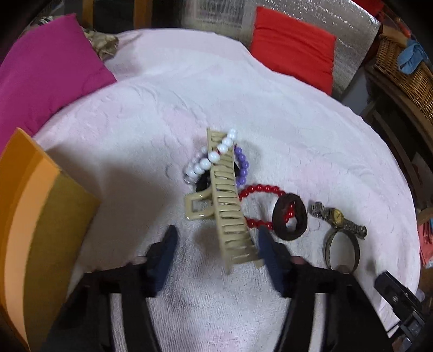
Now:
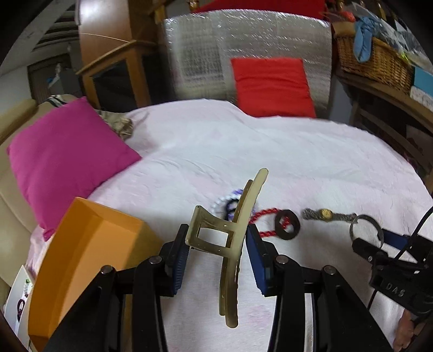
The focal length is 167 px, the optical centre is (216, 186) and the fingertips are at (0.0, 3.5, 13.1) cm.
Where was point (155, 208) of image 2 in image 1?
[106, 147]
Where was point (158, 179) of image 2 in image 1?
[124, 107]
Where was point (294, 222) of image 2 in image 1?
[300, 217]
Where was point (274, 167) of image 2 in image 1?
[282, 129]
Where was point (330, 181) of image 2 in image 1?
[347, 174]
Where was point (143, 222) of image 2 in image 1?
[65, 172]
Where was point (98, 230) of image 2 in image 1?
[30, 178]
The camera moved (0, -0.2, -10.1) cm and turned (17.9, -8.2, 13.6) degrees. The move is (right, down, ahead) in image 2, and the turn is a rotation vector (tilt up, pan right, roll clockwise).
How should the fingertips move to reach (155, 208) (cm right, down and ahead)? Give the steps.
Match in image 1: (106, 147)
Lens distortion: too large to triangulate
Depth by eye ≈ 29.2 cm
Right of the camera ≈ -11.3 cm
Down from the camera ≈ 4.1 cm
From the fingertips = (right, down, depth) - fingertips = (-11.3, 4.1, 29.2) - (0.0, 3.5, 13.1) = (-11.3, 0.6, 16.1) cm
Is that point where the fingertips would close? no
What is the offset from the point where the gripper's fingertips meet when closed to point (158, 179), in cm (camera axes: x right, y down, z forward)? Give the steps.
Match in image 1: (124, 107)
Lens distortion: too large to triangulate
Depth by eye ≈ 35.9 cm
Right of the camera ≈ -13.0 cm
Down from the camera ≈ -1.4 cm
From the fingertips = (right, down, depth) - fingertips = (-13.0, -1.4, 35.9) - (0.0, 3.5, 13.1) = (-13.0, -4.9, 22.8) cm
Is that point where the fingertips would close? no
